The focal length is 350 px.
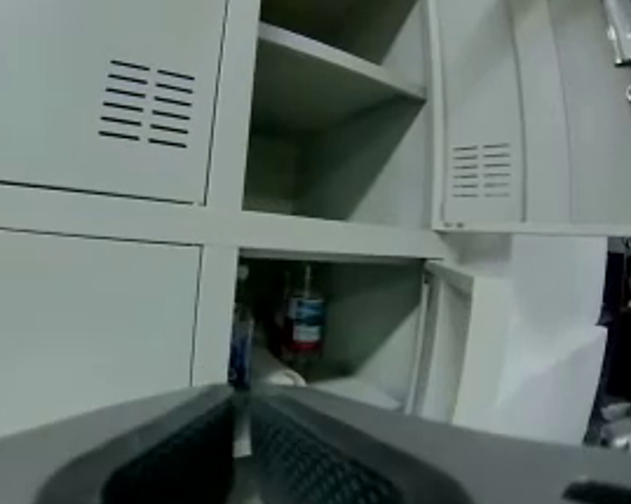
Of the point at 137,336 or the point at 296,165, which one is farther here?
the point at 296,165

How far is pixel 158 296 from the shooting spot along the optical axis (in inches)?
9.48

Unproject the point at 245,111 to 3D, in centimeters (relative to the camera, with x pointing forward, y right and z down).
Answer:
(26.9, -5.5, -11.5)

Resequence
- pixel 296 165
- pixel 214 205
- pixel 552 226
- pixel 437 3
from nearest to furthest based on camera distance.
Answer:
pixel 214 205, pixel 552 226, pixel 437 3, pixel 296 165

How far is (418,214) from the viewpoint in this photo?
1.662 feet

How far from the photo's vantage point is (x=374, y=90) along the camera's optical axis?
1.527ft

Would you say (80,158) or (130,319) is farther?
(130,319)

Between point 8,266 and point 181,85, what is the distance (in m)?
0.182

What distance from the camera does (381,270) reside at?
1.819ft

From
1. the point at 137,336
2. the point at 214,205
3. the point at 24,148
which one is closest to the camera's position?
the point at 24,148

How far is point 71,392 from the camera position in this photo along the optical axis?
0.208 meters

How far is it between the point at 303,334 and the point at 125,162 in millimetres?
437

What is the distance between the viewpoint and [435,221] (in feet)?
1.362

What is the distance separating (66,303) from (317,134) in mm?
597

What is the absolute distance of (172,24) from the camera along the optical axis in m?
0.228

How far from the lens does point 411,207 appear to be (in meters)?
0.516

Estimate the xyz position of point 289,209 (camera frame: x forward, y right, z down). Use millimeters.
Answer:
(765, -55, -91)

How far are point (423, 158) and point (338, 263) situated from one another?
233 millimetres

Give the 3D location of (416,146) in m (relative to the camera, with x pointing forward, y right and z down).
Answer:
(0.504, 0.150, -0.151)

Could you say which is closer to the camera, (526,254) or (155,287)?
(155,287)

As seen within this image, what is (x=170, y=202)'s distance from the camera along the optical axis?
242 mm

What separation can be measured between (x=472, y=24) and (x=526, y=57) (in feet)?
0.287

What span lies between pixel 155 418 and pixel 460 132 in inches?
17.06
